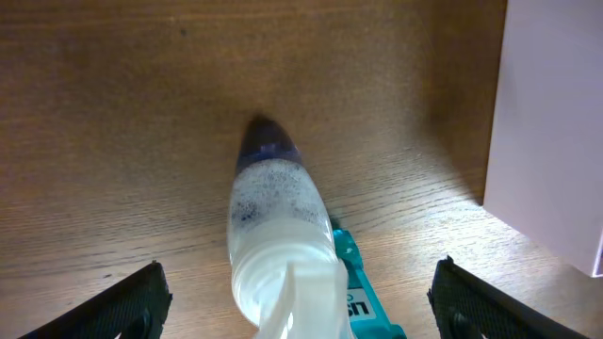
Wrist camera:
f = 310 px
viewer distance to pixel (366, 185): 243 mm.
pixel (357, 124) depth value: 226 mm.
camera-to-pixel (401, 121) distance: 230 mm.
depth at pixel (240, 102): 210 mm.
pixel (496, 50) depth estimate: 221 mm.
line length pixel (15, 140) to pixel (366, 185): 245 mm.
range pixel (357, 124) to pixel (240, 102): 85 mm.
